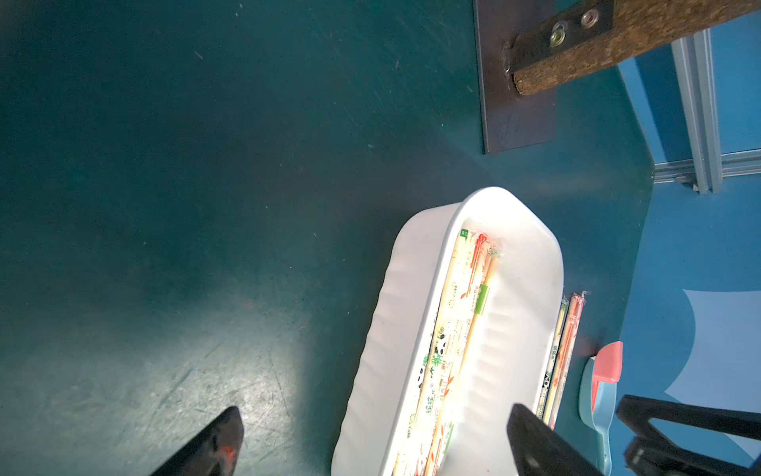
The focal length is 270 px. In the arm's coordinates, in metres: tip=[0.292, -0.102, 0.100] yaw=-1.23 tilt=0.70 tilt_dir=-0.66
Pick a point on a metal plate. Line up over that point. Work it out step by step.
Metal plate: at (519, 118)
Going straight down, the gripper lands at: (297, 322)
Gap right in the picture ≈ 0.233 m
Gap up in the picture ≈ 0.154 m
Picture right, in the arm's axes = (cos(yaw), sin(yaw)) = (cos(-1.23), sin(-1.23)) = (0.334, -0.942)
Picture up, in the arm's axes = (-sin(yaw), cos(yaw)) = (0.942, 0.334)
Move = gap right × picture right + gap up × picture up = 0.233 × (0.334, -0.942) + 0.154 × (0.942, 0.334) = (0.223, -0.168) m
New position = tip + move = (0.292, -0.102) + (0.223, -0.168) = (0.515, -0.270) m
Length of the move = √(0.223² + (-0.168)²) = 0.279 m
Lined up before moving (within 0.02 m)? 0.279 ≥ 0.02, so no
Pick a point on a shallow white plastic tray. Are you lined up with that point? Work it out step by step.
Shallow white plastic tray: at (519, 319)
Going straight down, the gripper lands at: (297, 322)
Gap right in the picture ≈ 0.187 m
Gap up in the picture ≈ -0.027 m
Picture right, in the arm's axes = (cos(yaw), sin(yaw)) = (cos(-1.23), sin(-1.23)) = (0.334, -0.942)
Picture up, in the arm's axes = (-sin(yaw), cos(yaw)) = (0.942, 0.334)
Move = gap right × picture right + gap up × picture up = 0.187 × (0.334, -0.942) + (-0.027) × (0.942, 0.334) = (0.037, -0.185) m
New position = tip + move = (0.292, -0.102) + (0.037, -0.185) = (0.329, -0.287) m
Length of the move = √(0.037² + (-0.185)²) = 0.189 m
Lined up (within 0.02 m)? 0.189 ≥ 0.02, so no
